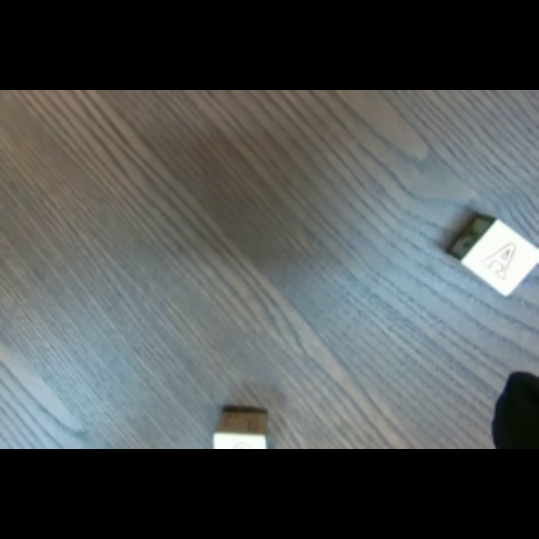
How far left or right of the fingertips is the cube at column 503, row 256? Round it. The left/right displacement of the cube at column 503, row 256 relative to the tool tip is 15 centimeters right.
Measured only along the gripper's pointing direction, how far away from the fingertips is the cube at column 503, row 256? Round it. Counting only the direction the gripper points, the cube at column 503, row 256 is ahead of the jaw tips by 17 centimeters.
